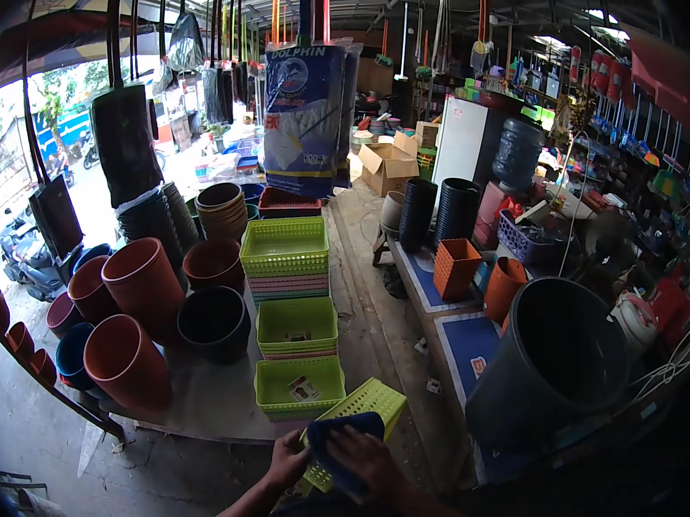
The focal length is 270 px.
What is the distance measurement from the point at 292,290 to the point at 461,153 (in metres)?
1.487

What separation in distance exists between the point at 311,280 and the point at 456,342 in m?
0.812

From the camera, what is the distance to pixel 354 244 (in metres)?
2.649

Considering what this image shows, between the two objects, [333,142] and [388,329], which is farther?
[388,329]

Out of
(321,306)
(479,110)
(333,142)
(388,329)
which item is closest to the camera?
(333,142)

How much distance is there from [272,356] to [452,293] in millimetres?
989

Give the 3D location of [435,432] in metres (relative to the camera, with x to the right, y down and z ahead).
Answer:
(0.525, 0.996, 1.228)

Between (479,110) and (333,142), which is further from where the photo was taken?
(479,110)

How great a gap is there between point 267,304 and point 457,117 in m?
1.647

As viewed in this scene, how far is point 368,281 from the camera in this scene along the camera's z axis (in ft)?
7.337

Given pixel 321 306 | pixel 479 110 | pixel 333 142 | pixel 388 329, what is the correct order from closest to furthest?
pixel 333 142 → pixel 321 306 → pixel 479 110 → pixel 388 329

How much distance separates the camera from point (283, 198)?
1.801 meters

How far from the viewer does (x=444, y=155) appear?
1782mm

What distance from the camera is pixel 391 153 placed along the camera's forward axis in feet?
11.884

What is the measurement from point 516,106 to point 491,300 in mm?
1282

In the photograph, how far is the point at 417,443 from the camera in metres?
1.190

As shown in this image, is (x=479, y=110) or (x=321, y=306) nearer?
(x=321, y=306)

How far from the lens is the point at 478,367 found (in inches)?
41.96

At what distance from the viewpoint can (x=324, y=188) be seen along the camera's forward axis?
517 millimetres

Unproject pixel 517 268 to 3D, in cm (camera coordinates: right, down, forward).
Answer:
(84.3, 4.6, 110.3)

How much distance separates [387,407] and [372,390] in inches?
2.59

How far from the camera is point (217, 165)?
249.4cm

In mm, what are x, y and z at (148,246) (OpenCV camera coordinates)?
(-777, -49, 846)
